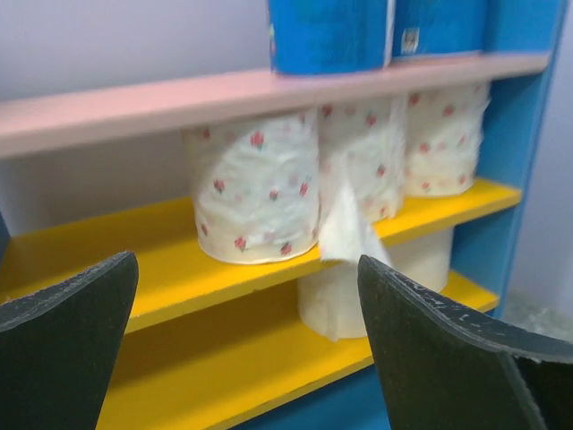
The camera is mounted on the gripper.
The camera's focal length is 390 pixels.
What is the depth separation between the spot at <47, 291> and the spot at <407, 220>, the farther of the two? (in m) 0.266 meters.
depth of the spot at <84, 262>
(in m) 0.319 meters.
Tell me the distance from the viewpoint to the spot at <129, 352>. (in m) 0.406 meters.
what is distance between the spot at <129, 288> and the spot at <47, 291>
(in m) 0.041 meters.
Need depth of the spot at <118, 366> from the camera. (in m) 0.388 meters.
